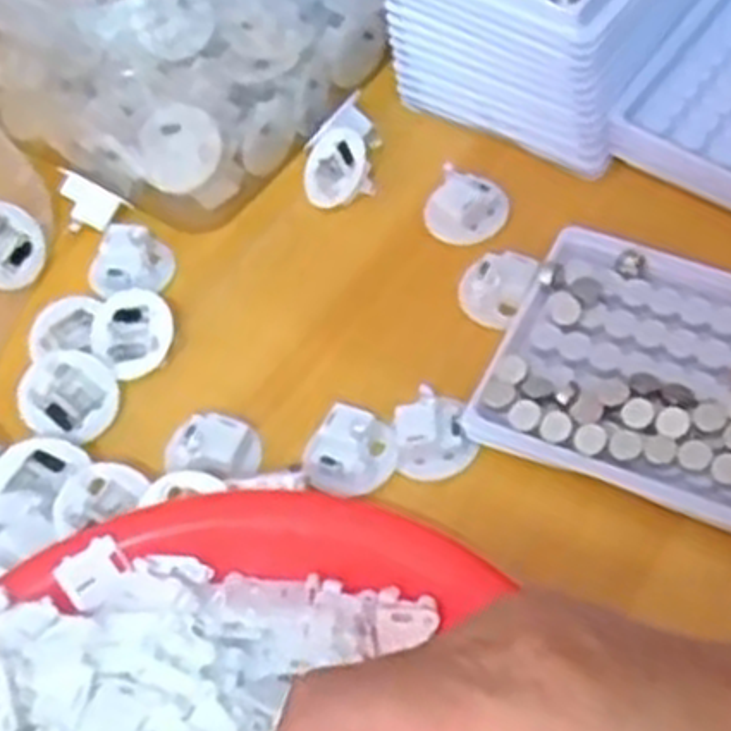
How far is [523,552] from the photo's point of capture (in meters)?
0.417

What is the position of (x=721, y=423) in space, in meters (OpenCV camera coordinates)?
(0.118, 0.019, 0.409)

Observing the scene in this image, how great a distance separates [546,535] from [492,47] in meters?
0.188

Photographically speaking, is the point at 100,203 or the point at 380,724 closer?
the point at 380,724

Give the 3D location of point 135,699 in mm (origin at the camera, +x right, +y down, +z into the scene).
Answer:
(-66, 96, 376)

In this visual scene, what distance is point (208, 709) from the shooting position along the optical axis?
0.371 metres

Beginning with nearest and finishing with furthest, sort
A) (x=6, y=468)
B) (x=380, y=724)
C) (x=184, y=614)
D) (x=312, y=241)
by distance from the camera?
1. (x=380, y=724)
2. (x=184, y=614)
3. (x=6, y=468)
4. (x=312, y=241)

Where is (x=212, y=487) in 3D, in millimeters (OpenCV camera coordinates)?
(-49, 39, 415)

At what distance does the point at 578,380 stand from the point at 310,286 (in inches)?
4.42

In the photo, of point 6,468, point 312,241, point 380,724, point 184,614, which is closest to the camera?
point 380,724

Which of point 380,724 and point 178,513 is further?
point 178,513

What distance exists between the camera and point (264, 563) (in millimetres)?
405

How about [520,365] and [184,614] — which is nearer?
[184,614]

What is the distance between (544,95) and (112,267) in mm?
176

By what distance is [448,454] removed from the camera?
43.0 centimetres

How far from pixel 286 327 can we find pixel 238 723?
0.157 metres

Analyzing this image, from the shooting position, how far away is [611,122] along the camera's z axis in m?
0.472

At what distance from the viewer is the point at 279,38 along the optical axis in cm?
49.5

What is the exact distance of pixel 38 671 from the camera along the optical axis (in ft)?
1.267

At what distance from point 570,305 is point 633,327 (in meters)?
0.024

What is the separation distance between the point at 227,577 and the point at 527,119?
21.2cm

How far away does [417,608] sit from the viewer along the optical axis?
38.9 cm

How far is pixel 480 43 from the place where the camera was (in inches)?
18.75
